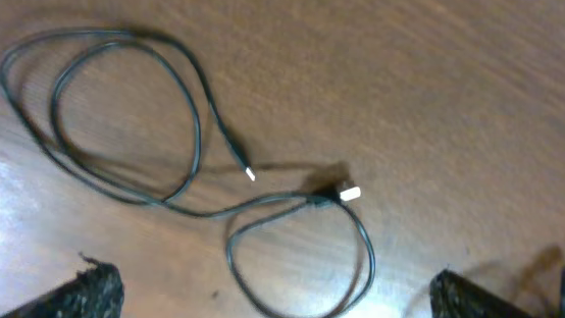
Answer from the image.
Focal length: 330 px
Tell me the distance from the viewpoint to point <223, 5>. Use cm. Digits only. 19.1
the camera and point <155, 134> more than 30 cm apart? no
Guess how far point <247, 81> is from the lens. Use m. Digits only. 0.199
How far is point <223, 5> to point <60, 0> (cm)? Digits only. 9.0
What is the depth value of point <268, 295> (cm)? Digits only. 22.7
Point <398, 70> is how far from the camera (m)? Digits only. 0.204
